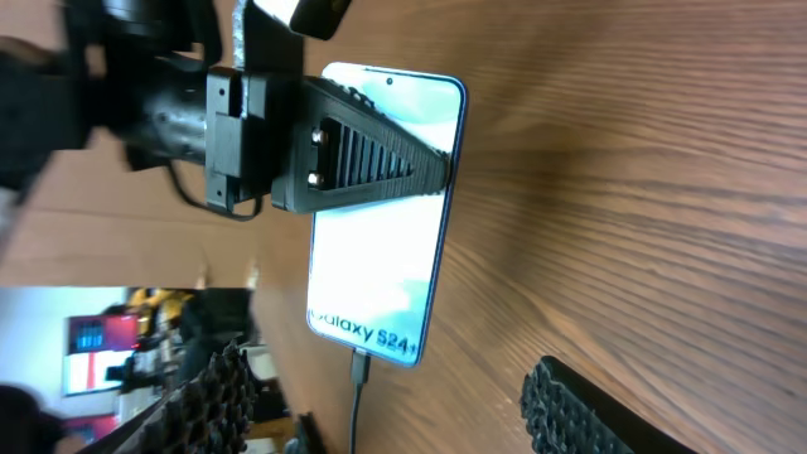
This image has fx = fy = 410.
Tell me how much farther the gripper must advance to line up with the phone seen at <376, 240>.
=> 11.8cm
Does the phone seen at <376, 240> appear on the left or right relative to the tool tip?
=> left
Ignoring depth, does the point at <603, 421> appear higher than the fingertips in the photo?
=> no
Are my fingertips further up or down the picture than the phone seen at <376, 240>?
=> down
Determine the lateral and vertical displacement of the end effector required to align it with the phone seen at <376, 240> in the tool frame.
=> left 1.3cm, down 2.4cm
